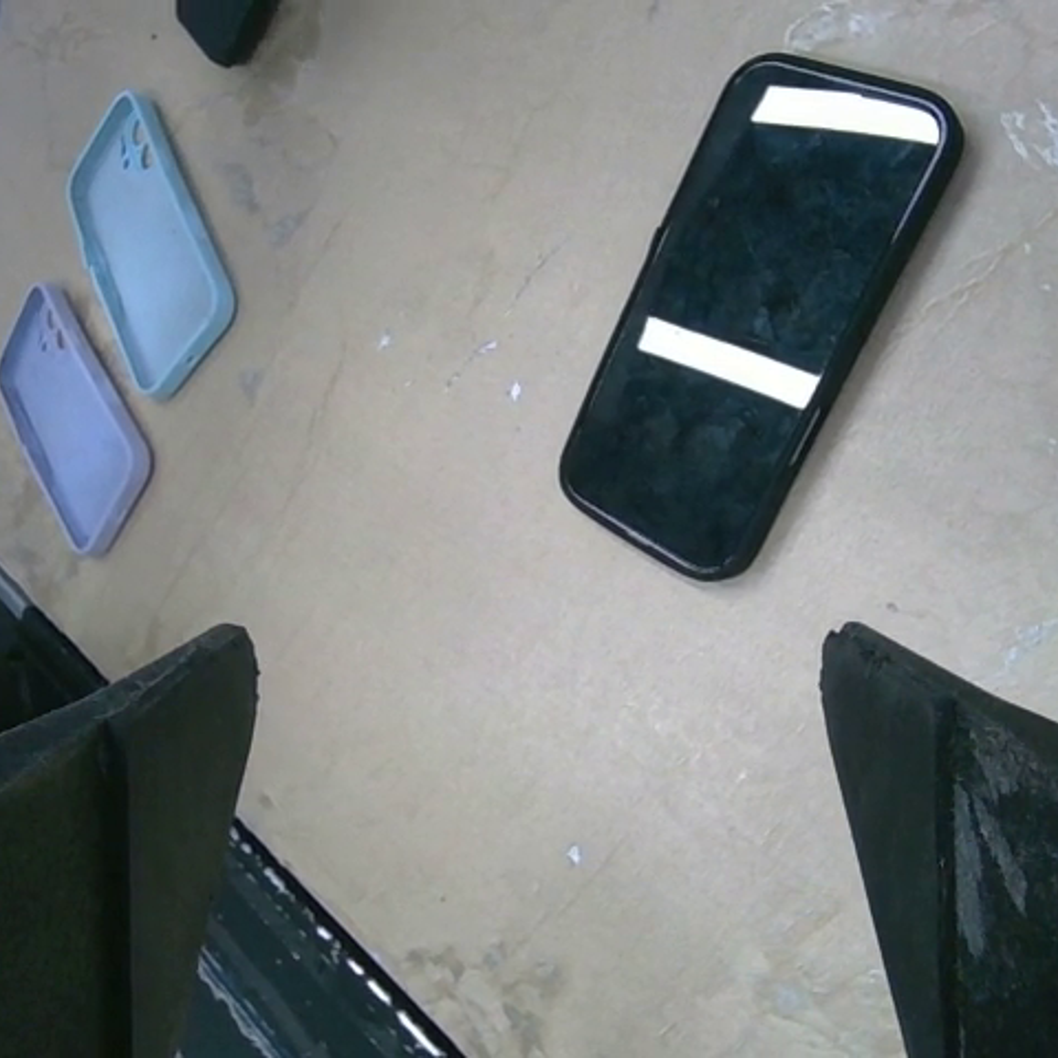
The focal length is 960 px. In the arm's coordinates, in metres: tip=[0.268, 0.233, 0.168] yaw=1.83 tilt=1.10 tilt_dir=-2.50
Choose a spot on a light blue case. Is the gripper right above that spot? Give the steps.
Light blue case: pixel (150, 254)
Going straight down, the gripper lands at: (863, 630)
Offset right in the image ≈ -0.343 m
Offset up in the image ≈ 0.186 m
Image right, in the arm's axes = (cos(yaw), sin(yaw)) = (cos(1.83), sin(1.83)) = (-0.256, 0.967)
Image up, in the arm's axes = (-sin(yaw), cos(yaw)) = (-0.967, -0.256)
Move = offset right · image right + offset up · image up = -0.343 · (-0.256, 0.967) + 0.186 · (-0.967, -0.256) = (-0.092, -0.379) m
Target = tip + move = (0.268, 0.233) + (-0.092, -0.379) = (0.176, -0.146) m
Length of the move = √((-0.092)² + (-0.379)²) = 0.390 m
Lined up (within 0.02 m)? 0.390 ≥ 0.02, so no
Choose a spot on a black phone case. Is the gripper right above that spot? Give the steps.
Black phone case: pixel (845, 78)
Going straight down, the gripper lands at: (863, 630)
Offset right in the image ≈ 0.005 m
Offset up in the image ≈ 0.157 m
Image right, in the arm's axes = (cos(yaw), sin(yaw)) = (cos(1.83), sin(1.83)) = (-0.256, 0.967)
Image up, in the arm's axes = (-sin(yaw), cos(yaw)) = (-0.967, -0.256)
Move = offset right · image right + offset up · image up = 0.005 · (-0.256, 0.967) + 0.157 · (-0.967, -0.256) = (-0.153, -0.035) m
Target = tip + move = (0.268, 0.233) + (-0.153, -0.035) = (0.115, 0.198) m
Length of the move = √((-0.153)² + (-0.035)²) = 0.157 m
Lined up (within 0.02 m)? 0.157 ≥ 0.02, so no
